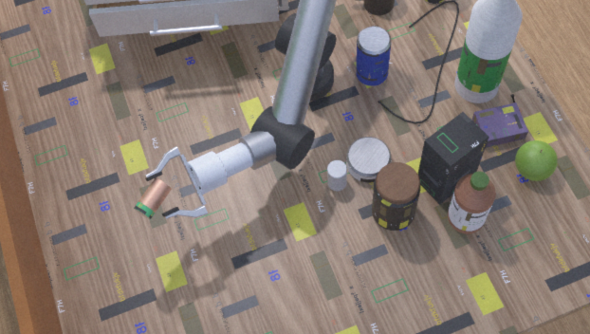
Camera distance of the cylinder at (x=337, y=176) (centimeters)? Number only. 142
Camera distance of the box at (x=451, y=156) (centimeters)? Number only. 131
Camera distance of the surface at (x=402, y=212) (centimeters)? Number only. 135
